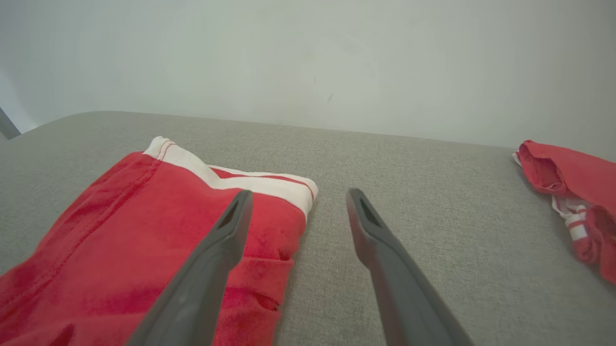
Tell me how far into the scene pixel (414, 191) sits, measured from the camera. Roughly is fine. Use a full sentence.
The range from the camera to pixel (414, 191) is 0.24 meters.

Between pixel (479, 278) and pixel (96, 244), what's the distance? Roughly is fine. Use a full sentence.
The 3D distance between pixel (479, 278) and pixel (96, 244) comes to 0.26 meters.

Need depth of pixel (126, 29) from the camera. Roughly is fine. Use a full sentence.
In camera coordinates, pixel (126, 29) has a depth of 0.53 meters.

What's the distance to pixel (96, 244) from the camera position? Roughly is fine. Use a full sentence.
The distance between the lens and pixel (96, 244) is 0.14 meters.

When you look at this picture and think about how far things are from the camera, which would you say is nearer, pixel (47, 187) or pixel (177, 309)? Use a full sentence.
Checking pixel (47, 187) against pixel (177, 309), the one with less depth is pixel (177, 309).

